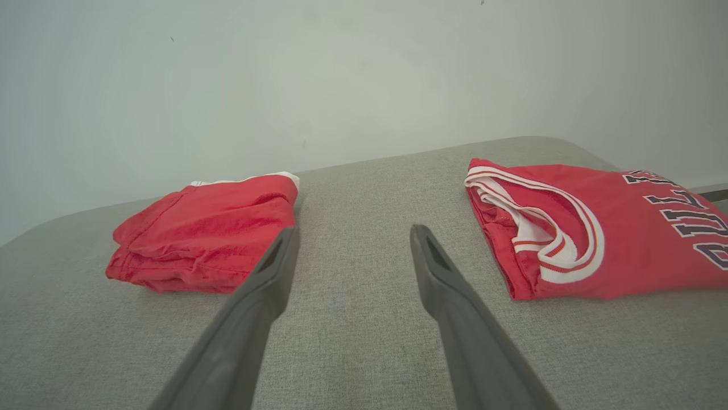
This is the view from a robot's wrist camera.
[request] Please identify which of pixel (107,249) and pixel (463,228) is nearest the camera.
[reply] pixel (463,228)
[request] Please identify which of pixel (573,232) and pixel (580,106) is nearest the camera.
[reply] pixel (573,232)
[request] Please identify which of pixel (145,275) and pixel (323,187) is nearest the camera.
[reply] pixel (145,275)
